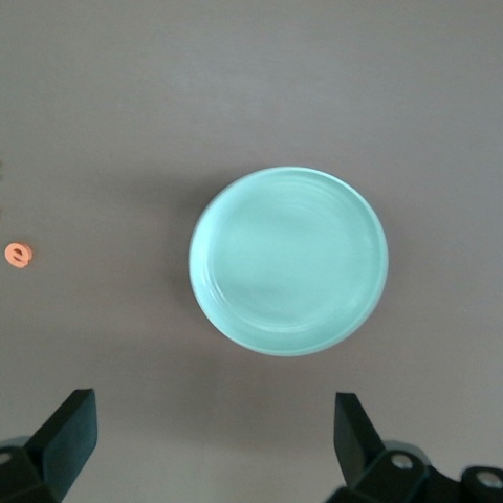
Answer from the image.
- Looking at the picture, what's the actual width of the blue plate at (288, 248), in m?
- It measures about 0.197 m.
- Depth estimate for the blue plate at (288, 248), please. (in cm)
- Approximately 42.8 cm.
